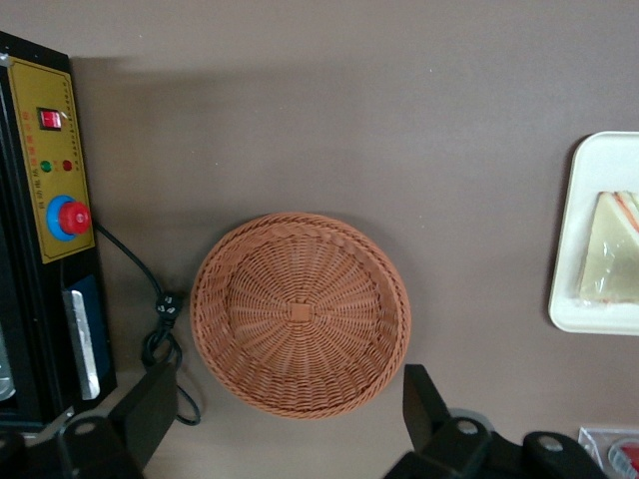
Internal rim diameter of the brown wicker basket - 273 mm
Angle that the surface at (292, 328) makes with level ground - 1°
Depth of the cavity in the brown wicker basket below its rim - 45 mm
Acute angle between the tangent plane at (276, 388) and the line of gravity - 40°
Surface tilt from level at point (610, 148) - 1°
